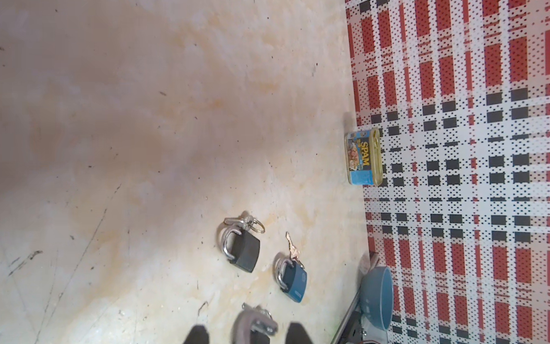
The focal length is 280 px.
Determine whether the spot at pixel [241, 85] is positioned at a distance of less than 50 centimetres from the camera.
yes

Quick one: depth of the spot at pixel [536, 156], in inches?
Estimated at 21.8 inches.

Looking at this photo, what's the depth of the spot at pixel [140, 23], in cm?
Somewhere near 19.2 centimetres.

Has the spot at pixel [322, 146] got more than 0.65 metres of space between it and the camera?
no

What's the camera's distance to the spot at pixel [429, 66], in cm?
60.4 centimetres from the camera.

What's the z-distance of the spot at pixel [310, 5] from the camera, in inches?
The camera is 17.5 inches from the spot at pixel [310, 5].

